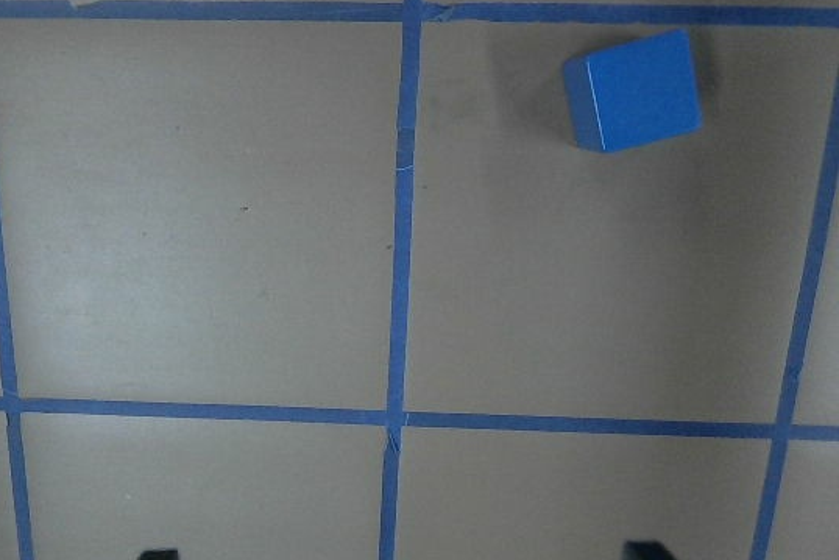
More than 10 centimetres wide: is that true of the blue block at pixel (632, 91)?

no

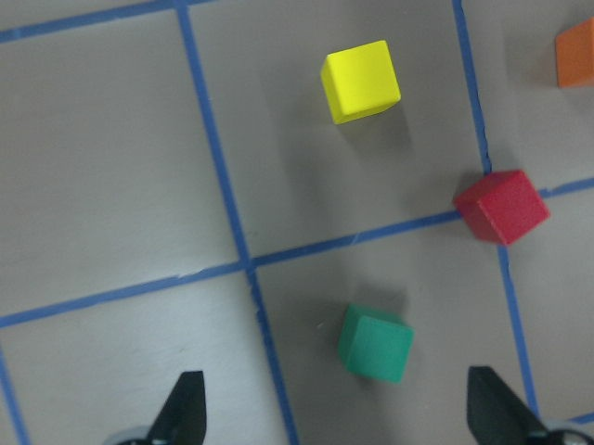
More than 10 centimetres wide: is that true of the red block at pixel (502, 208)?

no

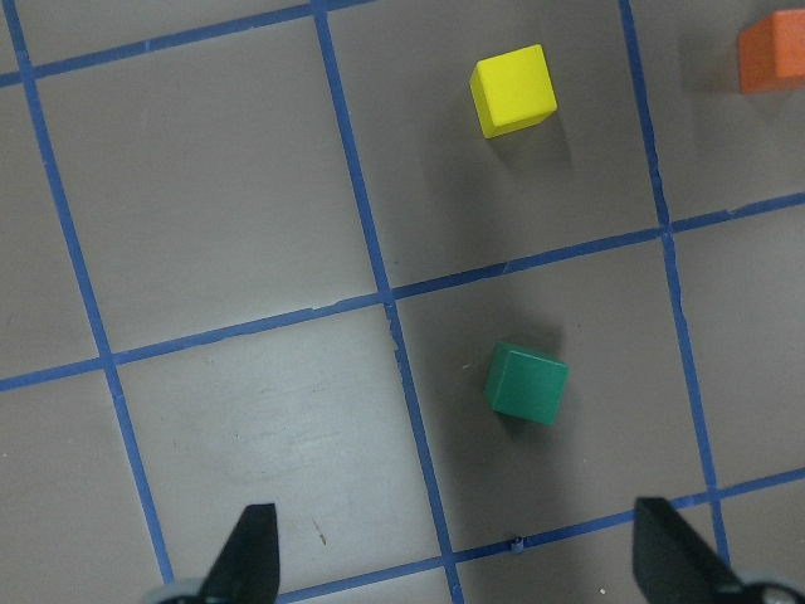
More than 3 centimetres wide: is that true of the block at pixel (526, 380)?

yes

